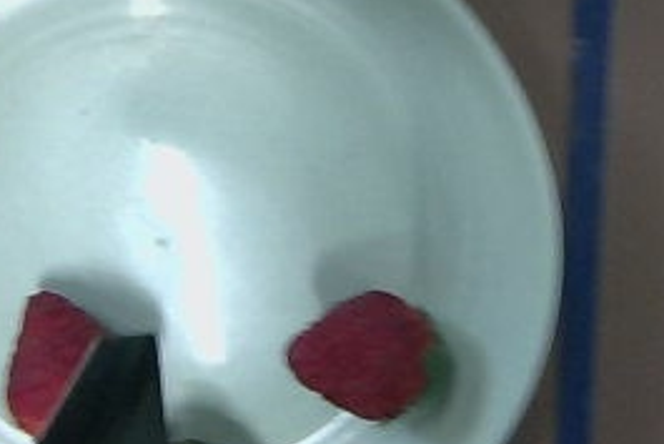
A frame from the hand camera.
Grasp planning: width of the red strawberry seen at x=364, y=357? In centimetres, please. Return JSON.
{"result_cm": 3.0}

What's the camera depth reading for the red strawberry seen at x=364, y=357? In centimetres, please. Return JSON.
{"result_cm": 27.8}

